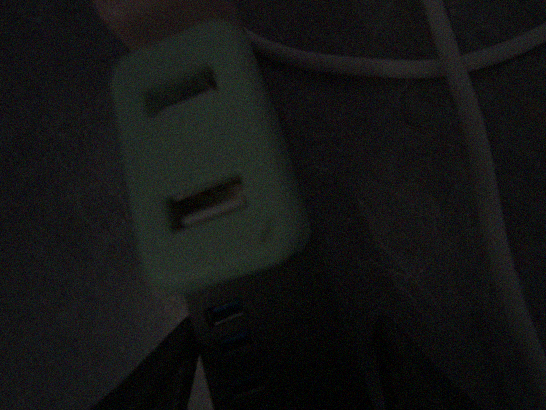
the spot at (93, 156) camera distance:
5.3 inches
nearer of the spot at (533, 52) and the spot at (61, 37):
the spot at (533, 52)
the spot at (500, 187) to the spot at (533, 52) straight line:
2.4 inches
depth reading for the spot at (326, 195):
4.3 inches
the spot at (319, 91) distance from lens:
4.5 inches
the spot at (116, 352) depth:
4.7 inches
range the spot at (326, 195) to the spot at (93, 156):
5.1 inches
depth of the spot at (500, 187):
3.7 inches
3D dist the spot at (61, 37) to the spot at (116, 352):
6.9 inches
